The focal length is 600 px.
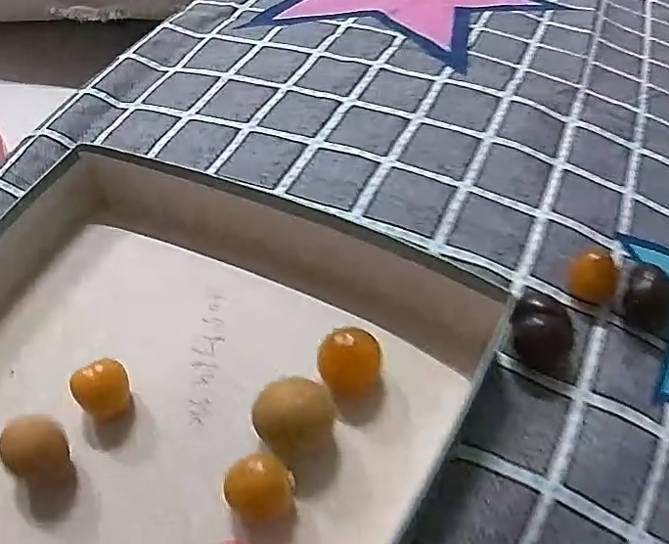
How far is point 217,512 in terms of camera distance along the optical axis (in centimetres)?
18.7

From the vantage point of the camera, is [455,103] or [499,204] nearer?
[499,204]

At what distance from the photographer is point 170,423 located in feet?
0.683

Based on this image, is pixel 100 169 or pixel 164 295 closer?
pixel 164 295

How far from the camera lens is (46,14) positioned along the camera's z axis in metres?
1.309

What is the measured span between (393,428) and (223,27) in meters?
0.310

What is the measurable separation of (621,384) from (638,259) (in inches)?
2.78

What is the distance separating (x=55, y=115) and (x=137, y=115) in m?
0.052

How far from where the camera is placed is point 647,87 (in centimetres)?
35.3

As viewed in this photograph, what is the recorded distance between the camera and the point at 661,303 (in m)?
0.225

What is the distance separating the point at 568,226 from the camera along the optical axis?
27.0cm

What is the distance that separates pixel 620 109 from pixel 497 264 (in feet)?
0.548

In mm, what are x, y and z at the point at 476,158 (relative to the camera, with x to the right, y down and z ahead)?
(72, -60, 299)

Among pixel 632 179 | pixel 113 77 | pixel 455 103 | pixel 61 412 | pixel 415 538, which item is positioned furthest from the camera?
pixel 113 77

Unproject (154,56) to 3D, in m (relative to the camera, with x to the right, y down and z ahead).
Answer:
(-0.112, -0.150, 0.375)

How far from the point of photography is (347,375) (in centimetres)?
20.4

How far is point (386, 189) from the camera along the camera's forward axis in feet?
0.933

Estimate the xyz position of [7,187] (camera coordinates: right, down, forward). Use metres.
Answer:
(-0.176, -0.056, 0.298)

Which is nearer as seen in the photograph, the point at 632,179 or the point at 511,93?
the point at 632,179

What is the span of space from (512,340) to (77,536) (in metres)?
0.174

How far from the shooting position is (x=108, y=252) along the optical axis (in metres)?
0.264

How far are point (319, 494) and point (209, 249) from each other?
11.9cm

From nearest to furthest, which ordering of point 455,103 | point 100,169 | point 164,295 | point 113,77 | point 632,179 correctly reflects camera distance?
point 164,295, point 100,169, point 632,179, point 455,103, point 113,77
